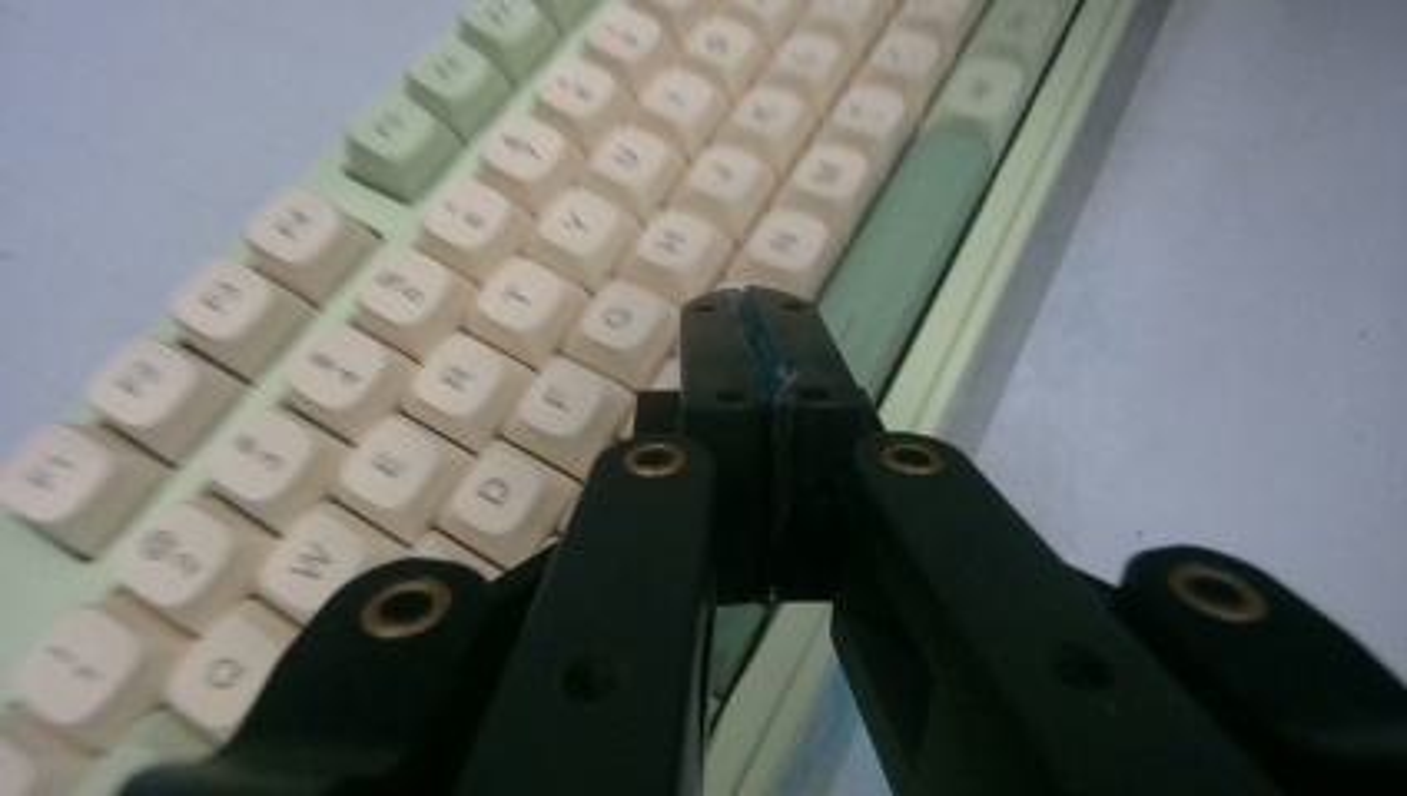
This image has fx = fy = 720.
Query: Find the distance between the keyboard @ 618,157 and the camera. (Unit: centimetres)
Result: Roughly 14.7cm.
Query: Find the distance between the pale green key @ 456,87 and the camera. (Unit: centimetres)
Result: Roughly 15.2cm.
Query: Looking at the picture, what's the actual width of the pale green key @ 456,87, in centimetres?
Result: Roughly 1.9cm.
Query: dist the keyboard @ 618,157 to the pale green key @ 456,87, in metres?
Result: Roughly 0.039m.
